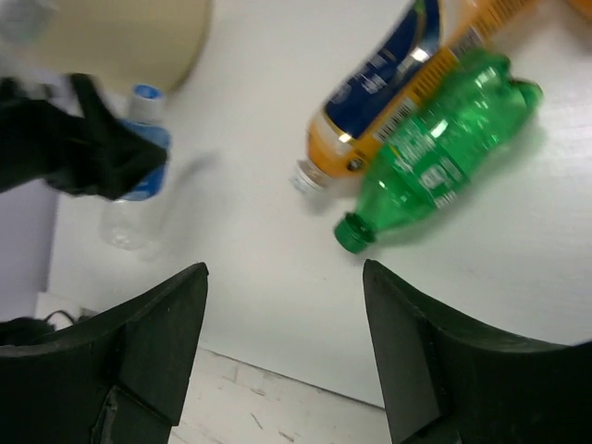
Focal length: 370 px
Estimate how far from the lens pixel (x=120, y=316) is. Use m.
0.092m.

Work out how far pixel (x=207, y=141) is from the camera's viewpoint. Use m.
0.450m.

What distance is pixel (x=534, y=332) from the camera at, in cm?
23.0cm.

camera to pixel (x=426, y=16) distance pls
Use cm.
23.4cm.

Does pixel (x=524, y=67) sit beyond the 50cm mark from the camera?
No.

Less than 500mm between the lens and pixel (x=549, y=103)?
Yes.

